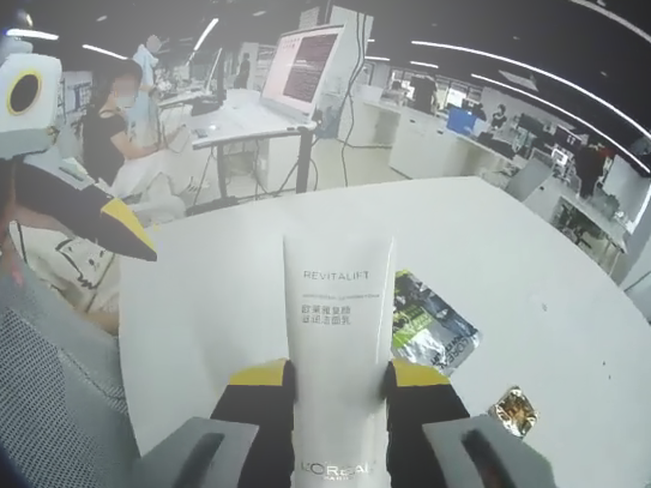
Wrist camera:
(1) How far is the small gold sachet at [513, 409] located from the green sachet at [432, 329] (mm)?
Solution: 155 millimetres
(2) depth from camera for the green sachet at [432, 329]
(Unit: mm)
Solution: 281 millimetres
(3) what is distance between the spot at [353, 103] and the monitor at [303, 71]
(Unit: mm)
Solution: 3121 millimetres
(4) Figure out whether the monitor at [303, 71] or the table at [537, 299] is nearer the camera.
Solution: the table
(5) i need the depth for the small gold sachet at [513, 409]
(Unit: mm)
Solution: 186 millimetres
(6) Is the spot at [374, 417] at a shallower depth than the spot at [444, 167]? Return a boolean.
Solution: true
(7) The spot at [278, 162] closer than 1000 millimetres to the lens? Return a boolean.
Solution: false
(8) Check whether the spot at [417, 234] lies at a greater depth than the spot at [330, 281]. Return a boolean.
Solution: true
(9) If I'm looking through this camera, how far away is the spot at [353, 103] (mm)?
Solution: 3162 millimetres
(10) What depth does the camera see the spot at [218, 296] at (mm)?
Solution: 290 millimetres
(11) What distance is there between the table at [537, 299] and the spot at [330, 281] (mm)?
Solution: 460 millimetres
